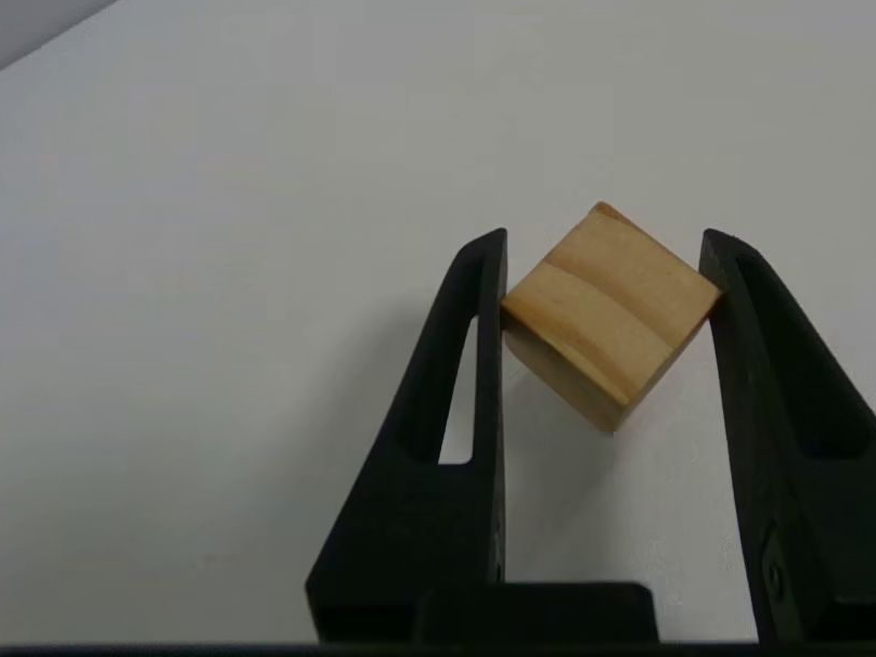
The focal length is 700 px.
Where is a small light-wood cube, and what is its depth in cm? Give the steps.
Pixel: (609, 306)
Opposite edges: (542, 260), (668, 367)
Size in the image = √((668 − 542)² + (367 − 260)²) = 165 px
True size ≈ 2.4 cm
Depth = focal length × true size ÷ size in the image = 700 × 2.4 ÷ 165 = 10.2 cm
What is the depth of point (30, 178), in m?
0.172
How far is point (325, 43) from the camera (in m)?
0.193
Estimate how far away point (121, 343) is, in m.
0.154
